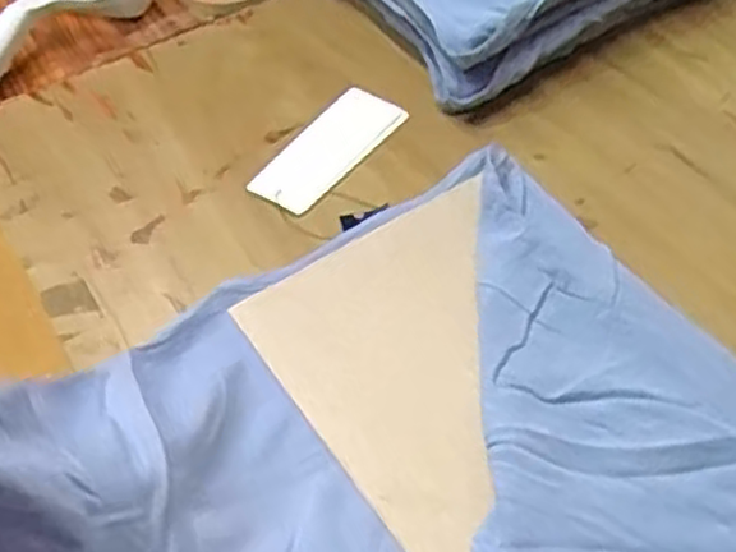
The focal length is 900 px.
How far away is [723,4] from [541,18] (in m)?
0.177

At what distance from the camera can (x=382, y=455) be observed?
46.2cm

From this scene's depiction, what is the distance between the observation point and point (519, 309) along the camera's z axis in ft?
1.636

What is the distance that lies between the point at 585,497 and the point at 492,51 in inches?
11.99

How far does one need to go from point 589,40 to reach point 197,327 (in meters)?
0.353

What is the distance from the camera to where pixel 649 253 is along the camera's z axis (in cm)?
54.4

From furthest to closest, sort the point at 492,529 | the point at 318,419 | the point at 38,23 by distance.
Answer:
the point at 38,23, the point at 318,419, the point at 492,529

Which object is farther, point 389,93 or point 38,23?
point 38,23

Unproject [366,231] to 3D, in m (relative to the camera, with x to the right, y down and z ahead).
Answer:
(-0.001, -0.027, 0.556)

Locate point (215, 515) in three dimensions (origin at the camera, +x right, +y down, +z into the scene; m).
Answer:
(-0.065, 0.101, 0.384)

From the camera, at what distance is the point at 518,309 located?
0.498 m

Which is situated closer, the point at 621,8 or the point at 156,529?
the point at 156,529

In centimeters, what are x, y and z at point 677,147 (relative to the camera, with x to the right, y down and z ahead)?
(20.1, -8.4, 59.3)

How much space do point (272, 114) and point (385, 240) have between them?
0.473 ft

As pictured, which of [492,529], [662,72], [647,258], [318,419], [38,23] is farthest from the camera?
[38,23]

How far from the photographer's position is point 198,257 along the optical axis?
560 millimetres

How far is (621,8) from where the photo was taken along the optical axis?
64.8cm

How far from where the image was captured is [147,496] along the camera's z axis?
0.344 meters

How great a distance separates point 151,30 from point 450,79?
0.269 meters

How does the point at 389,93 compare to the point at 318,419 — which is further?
the point at 389,93

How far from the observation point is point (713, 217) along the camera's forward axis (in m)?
0.557

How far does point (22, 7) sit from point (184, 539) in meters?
0.503

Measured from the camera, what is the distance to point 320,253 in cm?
54.9
